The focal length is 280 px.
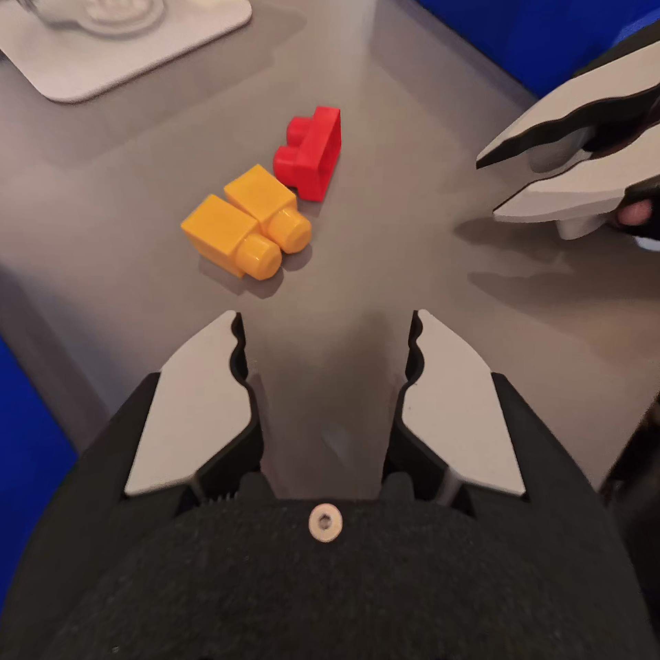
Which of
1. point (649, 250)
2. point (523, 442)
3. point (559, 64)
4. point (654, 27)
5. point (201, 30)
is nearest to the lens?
point (523, 442)

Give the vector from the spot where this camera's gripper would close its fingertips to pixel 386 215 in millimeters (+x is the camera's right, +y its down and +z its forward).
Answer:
(47, -83, 80)

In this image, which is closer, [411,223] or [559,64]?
[411,223]

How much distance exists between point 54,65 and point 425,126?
13.59 inches

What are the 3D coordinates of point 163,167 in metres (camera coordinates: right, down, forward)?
(-0.137, -0.135, 0.229)

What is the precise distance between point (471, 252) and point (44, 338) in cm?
30.6

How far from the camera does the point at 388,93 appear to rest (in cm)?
26.7

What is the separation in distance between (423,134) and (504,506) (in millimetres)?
296

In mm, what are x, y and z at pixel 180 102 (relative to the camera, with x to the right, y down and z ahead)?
(-136, -207, 252)

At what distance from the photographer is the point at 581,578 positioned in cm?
4.6

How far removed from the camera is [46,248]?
20.1cm

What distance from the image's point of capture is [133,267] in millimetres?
200

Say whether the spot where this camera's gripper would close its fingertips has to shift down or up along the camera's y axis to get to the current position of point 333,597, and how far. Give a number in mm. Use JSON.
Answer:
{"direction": "down", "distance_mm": 49}

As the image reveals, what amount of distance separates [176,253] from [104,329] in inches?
2.76

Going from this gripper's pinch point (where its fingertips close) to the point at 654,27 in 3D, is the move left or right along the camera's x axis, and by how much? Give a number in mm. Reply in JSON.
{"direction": "right", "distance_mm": 169}

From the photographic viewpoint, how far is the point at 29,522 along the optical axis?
0.106 meters

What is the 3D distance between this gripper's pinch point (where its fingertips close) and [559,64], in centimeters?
32.1

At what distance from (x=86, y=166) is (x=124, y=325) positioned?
0.148 meters

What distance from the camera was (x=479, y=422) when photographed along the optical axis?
2.81 inches

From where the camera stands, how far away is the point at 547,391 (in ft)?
0.600

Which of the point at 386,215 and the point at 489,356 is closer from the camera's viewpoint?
the point at 489,356

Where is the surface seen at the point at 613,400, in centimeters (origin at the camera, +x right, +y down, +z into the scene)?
(18.6, 4.6, 18.2)

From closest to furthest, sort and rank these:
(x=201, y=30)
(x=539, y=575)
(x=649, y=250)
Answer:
(x=539, y=575) → (x=649, y=250) → (x=201, y=30)

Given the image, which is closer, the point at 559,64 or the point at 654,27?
the point at 654,27

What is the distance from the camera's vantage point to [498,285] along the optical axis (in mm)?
207

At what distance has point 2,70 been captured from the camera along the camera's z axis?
25.5 centimetres

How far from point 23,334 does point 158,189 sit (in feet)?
0.452
